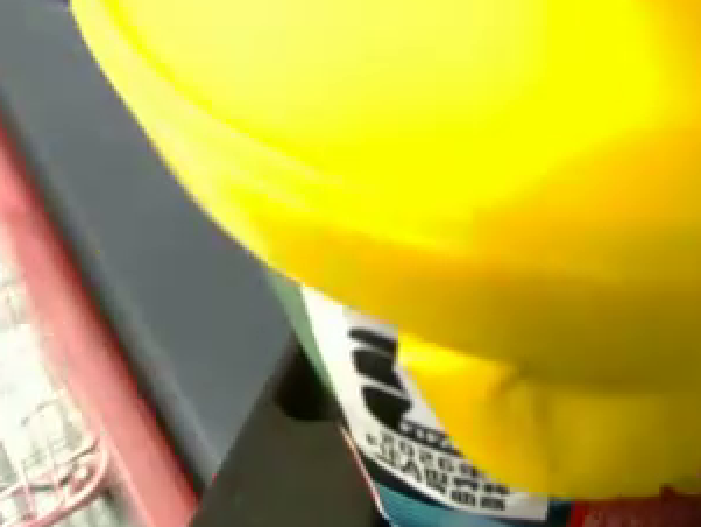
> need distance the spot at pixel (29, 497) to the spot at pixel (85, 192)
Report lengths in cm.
106.0 centimeters
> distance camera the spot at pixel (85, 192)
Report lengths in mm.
315 millimeters
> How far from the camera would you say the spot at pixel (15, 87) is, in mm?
348 millimeters
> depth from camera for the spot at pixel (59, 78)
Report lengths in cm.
35.0 centimeters
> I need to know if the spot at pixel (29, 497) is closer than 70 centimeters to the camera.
no
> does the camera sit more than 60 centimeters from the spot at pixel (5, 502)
yes
